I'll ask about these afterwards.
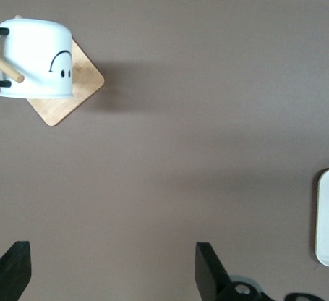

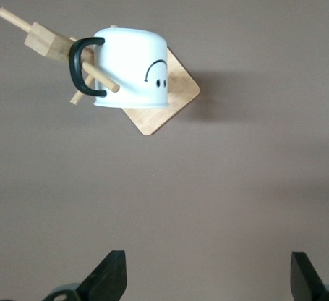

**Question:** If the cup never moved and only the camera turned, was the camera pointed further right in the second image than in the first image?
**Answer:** no

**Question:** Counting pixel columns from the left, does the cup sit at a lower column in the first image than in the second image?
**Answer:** yes

